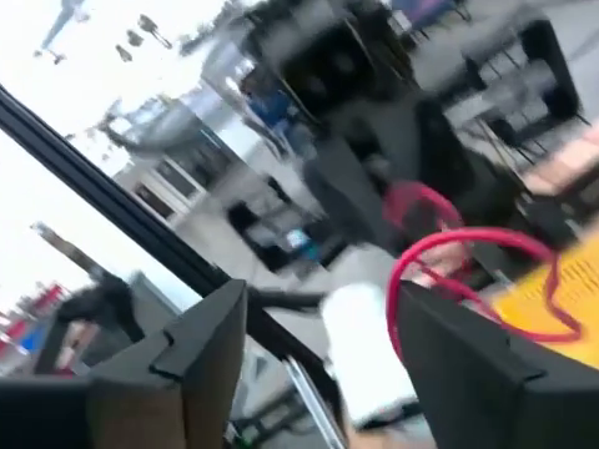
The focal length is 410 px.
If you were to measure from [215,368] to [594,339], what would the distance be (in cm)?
48.5

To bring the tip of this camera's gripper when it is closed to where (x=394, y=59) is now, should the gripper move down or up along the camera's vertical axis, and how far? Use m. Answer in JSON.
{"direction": "up", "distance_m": 0.105}

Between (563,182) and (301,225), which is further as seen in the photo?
(563,182)

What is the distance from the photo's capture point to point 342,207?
0.668 feet

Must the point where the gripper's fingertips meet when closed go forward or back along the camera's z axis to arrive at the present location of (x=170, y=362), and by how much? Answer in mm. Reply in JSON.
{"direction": "back", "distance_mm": 47}

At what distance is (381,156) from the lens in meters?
0.195

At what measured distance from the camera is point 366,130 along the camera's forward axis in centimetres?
20.6

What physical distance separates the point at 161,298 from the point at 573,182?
4.908 feet

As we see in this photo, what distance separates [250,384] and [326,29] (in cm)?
164.5

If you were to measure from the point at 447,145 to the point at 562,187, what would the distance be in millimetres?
507

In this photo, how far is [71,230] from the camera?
3739 mm

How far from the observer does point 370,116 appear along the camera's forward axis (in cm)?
20.7

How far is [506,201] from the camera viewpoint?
547 mm

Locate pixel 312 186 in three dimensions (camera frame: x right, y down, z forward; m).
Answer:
(0.007, -0.020, 0.210)

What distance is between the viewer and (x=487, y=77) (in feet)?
0.663

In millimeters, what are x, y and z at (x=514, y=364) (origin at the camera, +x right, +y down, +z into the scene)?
(33, 22, 63)

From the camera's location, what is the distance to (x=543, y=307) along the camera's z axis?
47.8 cm

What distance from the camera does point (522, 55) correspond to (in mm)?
193

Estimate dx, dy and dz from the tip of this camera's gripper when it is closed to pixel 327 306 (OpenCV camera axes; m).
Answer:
(0.030, 0.086, 0.414)

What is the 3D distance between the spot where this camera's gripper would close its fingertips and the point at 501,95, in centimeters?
15.0

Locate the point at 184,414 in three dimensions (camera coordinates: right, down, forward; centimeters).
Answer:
(-1.7, 2.9, 6.0)

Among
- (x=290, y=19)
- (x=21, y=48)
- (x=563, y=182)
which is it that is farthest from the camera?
(x=21, y=48)

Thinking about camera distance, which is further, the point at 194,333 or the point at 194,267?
the point at 194,267

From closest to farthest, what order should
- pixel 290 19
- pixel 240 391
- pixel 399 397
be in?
pixel 290 19 → pixel 399 397 → pixel 240 391

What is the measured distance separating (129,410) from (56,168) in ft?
1.806
